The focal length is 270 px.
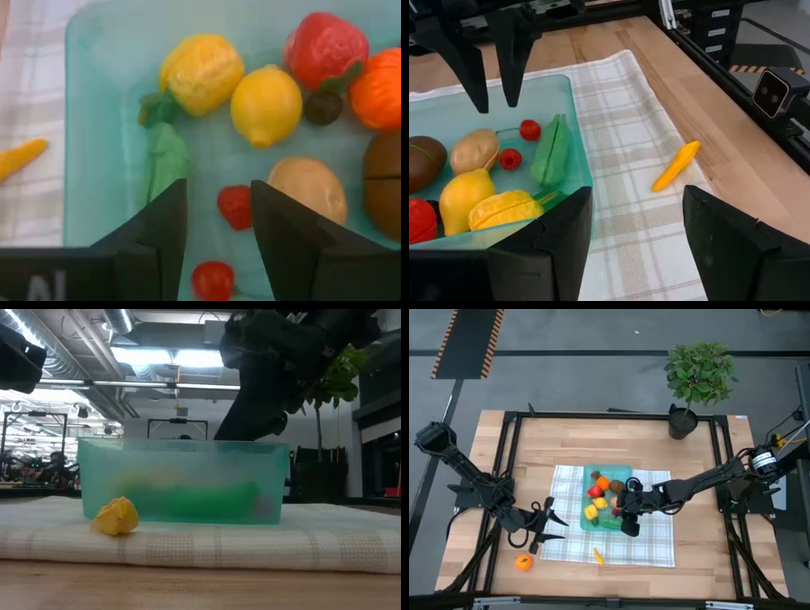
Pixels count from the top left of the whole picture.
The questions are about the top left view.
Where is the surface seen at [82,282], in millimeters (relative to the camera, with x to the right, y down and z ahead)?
(-16, 18, 36)

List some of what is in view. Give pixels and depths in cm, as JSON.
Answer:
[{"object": "yellow pepper", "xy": [200, 71], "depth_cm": 16.6}, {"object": "potato", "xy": [307, 185], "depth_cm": 14.2}, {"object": "strawberry", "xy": [325, 46], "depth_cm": 15.1}, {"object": "green pod", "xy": [168, 159], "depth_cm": 16.0}, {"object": "lemon", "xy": [266, 105], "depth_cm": 15.8}]

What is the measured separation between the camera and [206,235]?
17.4 cm

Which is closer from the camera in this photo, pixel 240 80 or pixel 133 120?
pixel 240 80

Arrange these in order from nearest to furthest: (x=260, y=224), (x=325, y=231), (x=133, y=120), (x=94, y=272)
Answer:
(x=94, y=272) → (x=325, y=231) → (x=260, y=224) → (x=133, y=120)

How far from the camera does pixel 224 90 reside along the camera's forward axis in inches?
6.83

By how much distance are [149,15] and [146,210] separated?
185mm

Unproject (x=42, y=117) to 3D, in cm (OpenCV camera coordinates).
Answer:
(-13.0, -2.7, 21.9)

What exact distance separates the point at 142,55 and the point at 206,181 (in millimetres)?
112

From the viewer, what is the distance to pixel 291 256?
0.238 feet

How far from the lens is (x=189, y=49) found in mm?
167

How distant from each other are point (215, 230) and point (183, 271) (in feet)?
0.104

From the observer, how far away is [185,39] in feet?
0.570

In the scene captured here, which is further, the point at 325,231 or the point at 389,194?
the point at 389,194

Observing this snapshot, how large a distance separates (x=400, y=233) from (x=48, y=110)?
9.94 inches

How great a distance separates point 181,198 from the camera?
0.087 metres

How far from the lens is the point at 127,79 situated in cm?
21.5

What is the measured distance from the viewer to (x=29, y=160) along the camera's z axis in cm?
20.0
